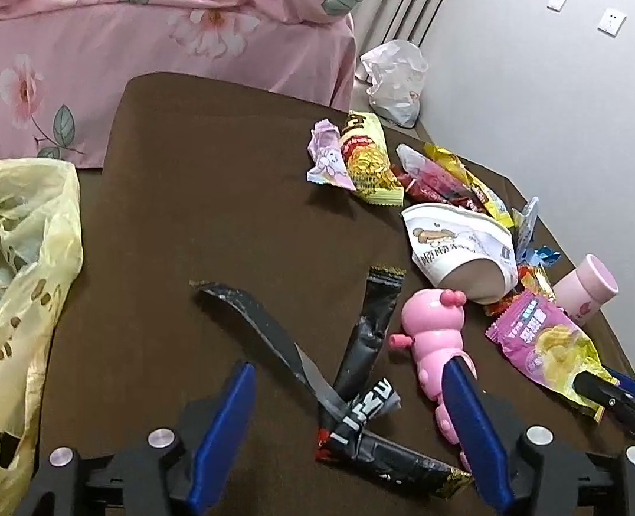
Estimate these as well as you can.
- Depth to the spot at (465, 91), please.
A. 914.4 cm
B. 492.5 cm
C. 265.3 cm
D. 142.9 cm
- D
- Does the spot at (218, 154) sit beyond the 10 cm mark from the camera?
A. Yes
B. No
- A
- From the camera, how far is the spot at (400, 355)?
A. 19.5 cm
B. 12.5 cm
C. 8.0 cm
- A
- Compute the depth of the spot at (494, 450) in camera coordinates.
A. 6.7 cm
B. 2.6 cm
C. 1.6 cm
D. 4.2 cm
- A
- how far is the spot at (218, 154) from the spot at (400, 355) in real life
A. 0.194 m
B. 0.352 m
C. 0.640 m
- A
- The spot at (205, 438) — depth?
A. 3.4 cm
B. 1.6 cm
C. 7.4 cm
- C
